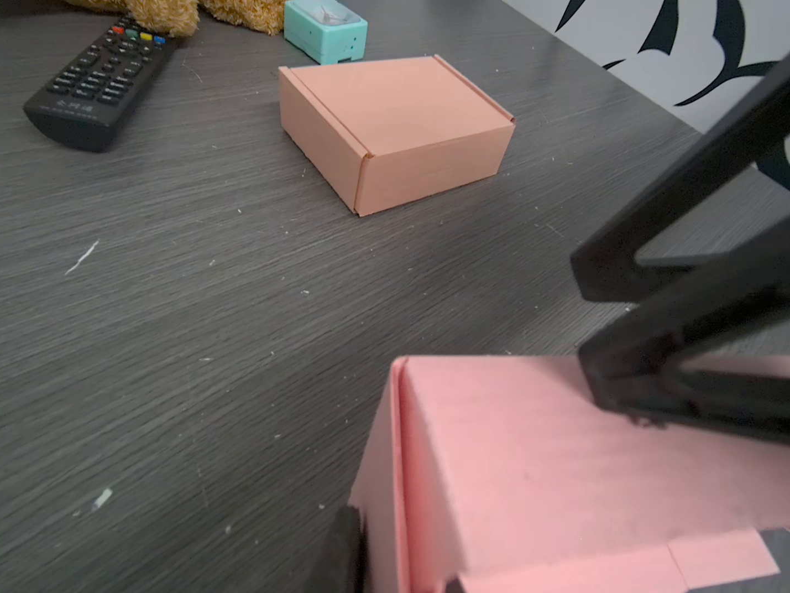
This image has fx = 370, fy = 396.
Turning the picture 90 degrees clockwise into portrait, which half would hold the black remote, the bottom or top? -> top
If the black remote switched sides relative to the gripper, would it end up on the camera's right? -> yes
